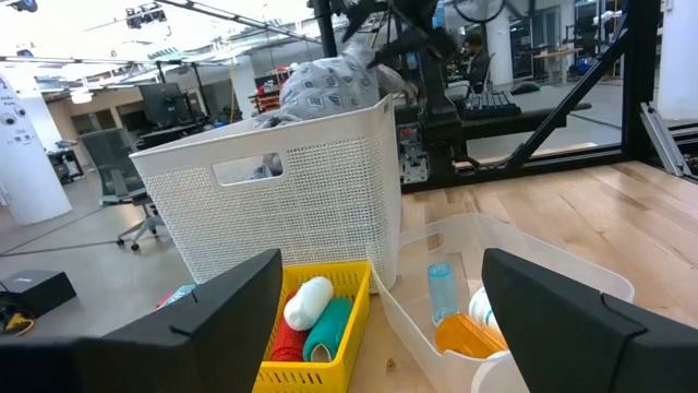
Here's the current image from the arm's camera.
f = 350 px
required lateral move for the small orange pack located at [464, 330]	Right.
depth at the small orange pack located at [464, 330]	27.7 centimeters.
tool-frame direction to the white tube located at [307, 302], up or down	Down.
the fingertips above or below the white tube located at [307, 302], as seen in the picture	Above.
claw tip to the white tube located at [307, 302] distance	24.4 centimeters.
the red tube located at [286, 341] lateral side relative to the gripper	Left.
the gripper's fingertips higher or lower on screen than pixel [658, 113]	Lower.
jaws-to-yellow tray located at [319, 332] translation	Left 4.0 centimeters, down 16.1 centimeters, forward 15.6 centimeters.
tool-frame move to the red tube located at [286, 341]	Left 7.2 centimeters, down 17.8 centimeters, forward 16.4 centimeters.
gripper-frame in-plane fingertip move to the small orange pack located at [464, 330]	Right 7.8 centimeters, down 13.6 centimeters.
